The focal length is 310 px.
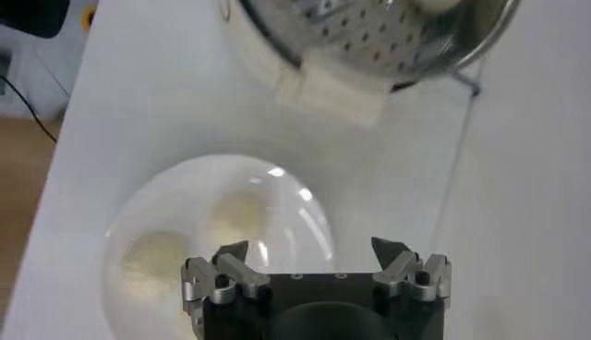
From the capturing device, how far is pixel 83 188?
1.238ft

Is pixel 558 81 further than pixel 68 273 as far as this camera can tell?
Yes

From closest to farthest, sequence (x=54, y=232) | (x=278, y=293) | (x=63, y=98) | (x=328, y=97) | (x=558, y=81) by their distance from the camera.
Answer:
(x=278, y=293), (x=328, y=97), (x=54, y=232), (x=558, y=81), (x=63, y=98)

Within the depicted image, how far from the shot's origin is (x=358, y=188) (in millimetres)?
492

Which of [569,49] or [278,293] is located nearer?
[278,293]

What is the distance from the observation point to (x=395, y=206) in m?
0.515

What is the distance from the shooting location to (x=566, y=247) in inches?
14.91

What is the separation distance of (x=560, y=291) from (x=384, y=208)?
0.796 ft

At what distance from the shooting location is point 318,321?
0.422 feet

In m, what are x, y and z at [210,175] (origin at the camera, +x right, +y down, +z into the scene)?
(-0.118, -0.001, 0.408)

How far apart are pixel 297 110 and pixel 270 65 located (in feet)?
0.328

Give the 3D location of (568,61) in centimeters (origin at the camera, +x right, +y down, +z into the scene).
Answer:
(39.6, -16.7, 44.1)

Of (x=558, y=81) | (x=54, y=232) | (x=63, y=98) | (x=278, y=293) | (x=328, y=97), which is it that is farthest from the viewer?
(x=63, y=98)

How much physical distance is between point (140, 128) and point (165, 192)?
89mm

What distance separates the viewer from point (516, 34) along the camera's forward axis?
1.723 ft

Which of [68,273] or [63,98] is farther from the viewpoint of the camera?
[63,98]

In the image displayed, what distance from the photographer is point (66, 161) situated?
371mm

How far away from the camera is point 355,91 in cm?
25.8

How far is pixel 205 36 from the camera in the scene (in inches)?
16.19

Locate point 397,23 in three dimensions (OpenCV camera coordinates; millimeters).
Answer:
(109, -166, 331)

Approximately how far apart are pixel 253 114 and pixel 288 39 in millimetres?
177

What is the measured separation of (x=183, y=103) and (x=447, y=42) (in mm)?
330

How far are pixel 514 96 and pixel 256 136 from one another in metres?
0.425
